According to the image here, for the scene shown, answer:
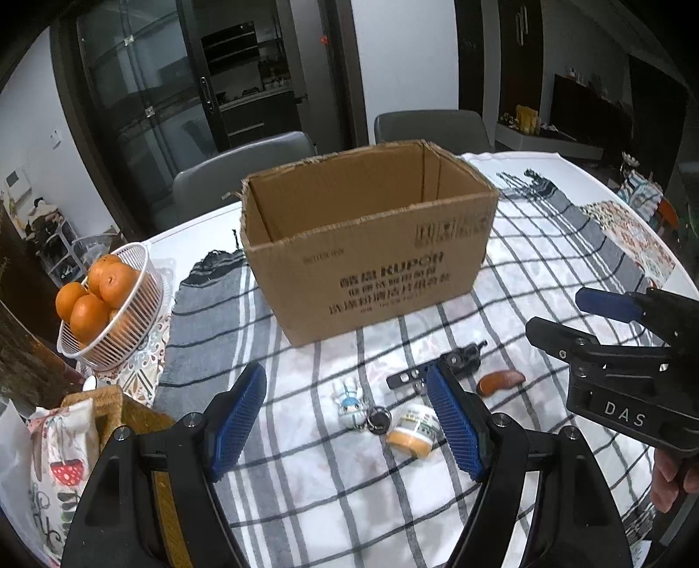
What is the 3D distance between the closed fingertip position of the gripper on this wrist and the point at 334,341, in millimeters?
171

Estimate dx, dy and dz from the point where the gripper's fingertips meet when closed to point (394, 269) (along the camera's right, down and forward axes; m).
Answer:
(0.044, -0.060, 0.109)

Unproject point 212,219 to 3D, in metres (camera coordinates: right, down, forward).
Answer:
(-0.300, -0.173, 0.530)

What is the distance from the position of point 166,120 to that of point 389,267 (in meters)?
1.499

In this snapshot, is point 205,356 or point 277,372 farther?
point 205,356

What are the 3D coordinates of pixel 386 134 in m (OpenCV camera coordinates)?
(0.102, -0.411, 0.584)

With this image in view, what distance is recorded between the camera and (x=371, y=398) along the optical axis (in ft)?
0.834

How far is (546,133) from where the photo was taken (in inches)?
69.43

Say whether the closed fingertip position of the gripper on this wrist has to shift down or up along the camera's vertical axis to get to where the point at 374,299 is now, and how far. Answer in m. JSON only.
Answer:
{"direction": "up", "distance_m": 0.033}

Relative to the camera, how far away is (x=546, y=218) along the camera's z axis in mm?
402

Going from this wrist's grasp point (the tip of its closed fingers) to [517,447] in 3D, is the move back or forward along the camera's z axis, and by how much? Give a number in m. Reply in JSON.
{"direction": "back", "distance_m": 0.072}

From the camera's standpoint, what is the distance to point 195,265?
1.337ft

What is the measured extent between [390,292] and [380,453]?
0.157 m

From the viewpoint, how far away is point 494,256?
1.163ft

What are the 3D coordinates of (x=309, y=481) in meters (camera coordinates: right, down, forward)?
(-0.034, 0.171, 0.206)

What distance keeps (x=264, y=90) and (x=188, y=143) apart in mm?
2129

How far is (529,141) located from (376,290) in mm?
2689

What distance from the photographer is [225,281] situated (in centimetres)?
38.0

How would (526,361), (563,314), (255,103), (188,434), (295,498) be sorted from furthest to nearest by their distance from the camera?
(255,103)
(563,314)
(526,361)
(295,498)
(188,434)

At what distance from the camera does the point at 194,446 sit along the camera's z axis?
62 millimetres

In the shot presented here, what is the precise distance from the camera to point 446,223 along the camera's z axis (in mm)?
212

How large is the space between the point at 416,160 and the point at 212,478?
0.363 m

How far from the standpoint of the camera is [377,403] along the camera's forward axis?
0.250 meters

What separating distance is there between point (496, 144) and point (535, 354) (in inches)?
113.66

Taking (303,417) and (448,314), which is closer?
(303,417)

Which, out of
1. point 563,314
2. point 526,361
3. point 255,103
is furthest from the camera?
point 255,103

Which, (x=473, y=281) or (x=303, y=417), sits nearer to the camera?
(x=303, y=417)
